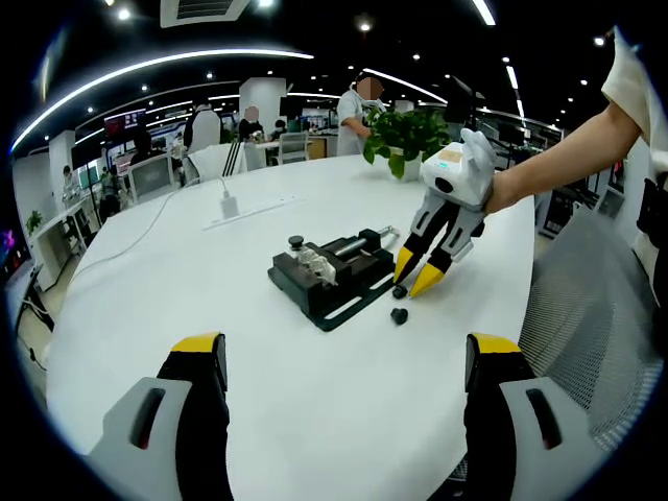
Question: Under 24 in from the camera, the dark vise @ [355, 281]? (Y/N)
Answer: Y.

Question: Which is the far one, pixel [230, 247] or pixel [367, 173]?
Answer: Pixel [367, 173].

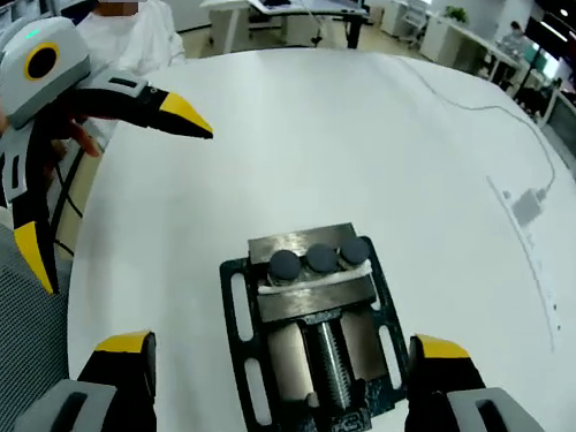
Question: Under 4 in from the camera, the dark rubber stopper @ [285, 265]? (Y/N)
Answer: N.

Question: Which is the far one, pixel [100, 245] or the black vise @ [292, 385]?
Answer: Pixel [100, 245].

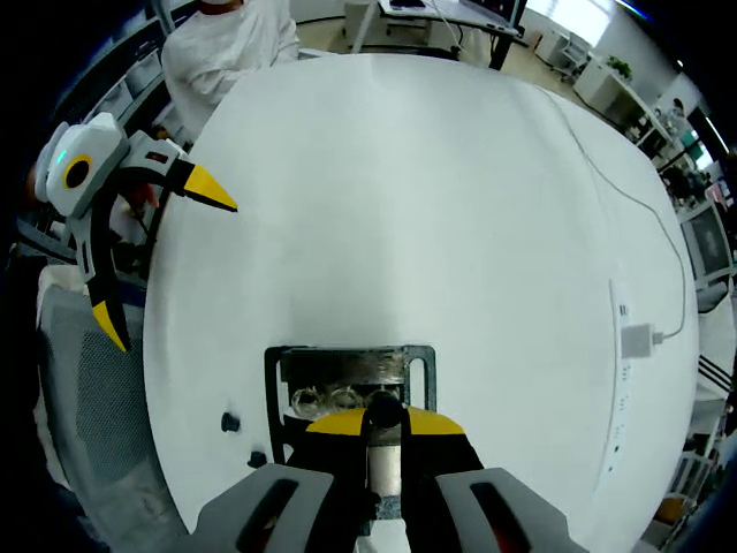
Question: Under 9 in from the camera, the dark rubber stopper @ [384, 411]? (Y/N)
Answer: Y.

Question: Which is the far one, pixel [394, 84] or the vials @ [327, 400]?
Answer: Pixel [394, 84].

